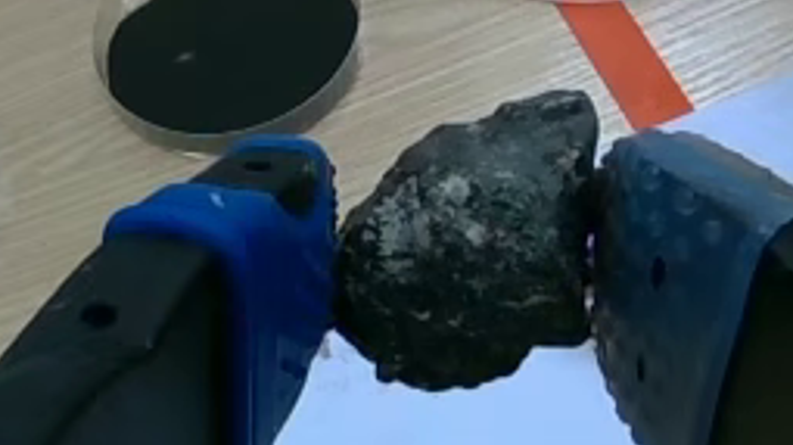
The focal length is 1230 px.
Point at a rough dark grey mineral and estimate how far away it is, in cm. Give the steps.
Position in the image: (464, 247)
Opposite edges: (461, 382), (470, 124)
Apparent span = sqrt((470 - 461)^2 + (382 - 124)^2) = 258 px
True span: about 2.9 cm
Depth = focal length * true span / apparent span = 1230 * 2.9 / 258 = 13.8 cm
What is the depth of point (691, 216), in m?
0.113
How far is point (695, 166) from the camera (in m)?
0.123
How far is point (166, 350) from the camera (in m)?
0.100
